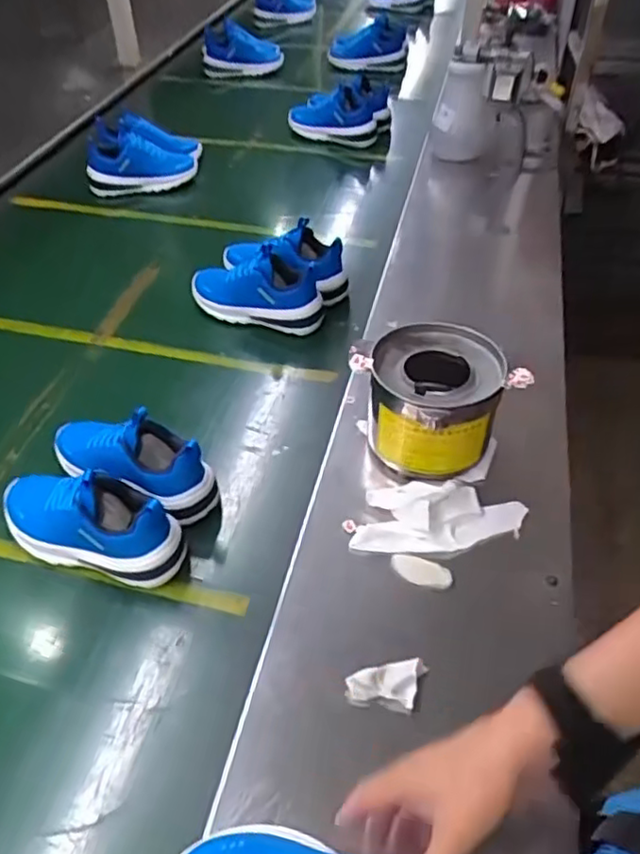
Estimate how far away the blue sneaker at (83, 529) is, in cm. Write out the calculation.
Opposite edges: (2, 499), (186, 548)
Physical span across the line of sight: about 18.9 cm
Span in pixels = sqrt((186 - 2)^2 + (548 - 499)^2) = 190 px
Focal length: about 650 px
Distance from the camera = focal length * physical span / span in pixels = 650 * 18.9 / 190 = 64.7 cm
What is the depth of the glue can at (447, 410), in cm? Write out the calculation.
Opposite edges: (438, 322), (438, 479)
Physical span across the line of sight: about 17.1 cm
Span in pixels = 479 - 322 = 157 px
Distance from the camera = focal length * physical span / span in pixels = 650 * 17.1 / 157 = 70.8 cm
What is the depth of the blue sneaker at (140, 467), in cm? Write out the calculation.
Opposite edges: (59, 427), (220, 499)
Physical span across the line of sight: about 19.0 cm
Span in pixels = sqrt((220 - 59)^2 + (499 - 427)^2) = 176 px
Distance from the camera = focal length * physical span / span in pixels = 650 * 19.0 / 176 = 70.2 cm
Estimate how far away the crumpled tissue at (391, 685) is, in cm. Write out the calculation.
Opposite edges: (345, 685), (418, 685)
Physical span across the line of sight: about 6.2 cm
Span in pixels = 418 - 345 = 73 px
Distance from the camera = focal length * physical span / span in pixels = 650 * 6.2 / 73 = 55.2 cm
